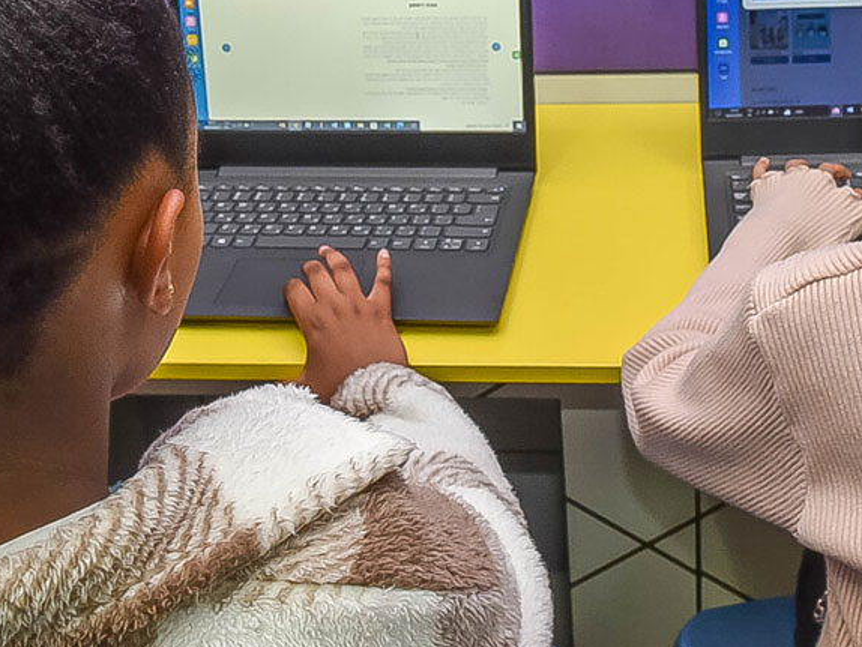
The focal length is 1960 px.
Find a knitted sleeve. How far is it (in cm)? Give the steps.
Location: (724, 358)
Edge pixels: (696, 484), (795, 173)
Apparent span = sqrt((795 - 696)^2 + (484 - 173)^2) = 326 px
Physical span: about 23.7 cm
Distance from the camera = focal length * physical span / apparent span = 1960 * 23.7 / 326 = 142.5 cm
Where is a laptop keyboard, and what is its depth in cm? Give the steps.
Location: (352, 216)
Edge pixels: (203, 213), (499, 216)
Apparent span = sqrt((499 - 203)^2 + (216 - 213)^2) = 296 px
Physical span: about 26.3 cm
Distance from the camera = focal length * physical span / apparent span = 1960 * 26.3 / 296 = 174.1 cm
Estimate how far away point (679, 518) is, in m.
1.77
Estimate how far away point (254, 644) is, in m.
1.09
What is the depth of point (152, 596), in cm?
107.4
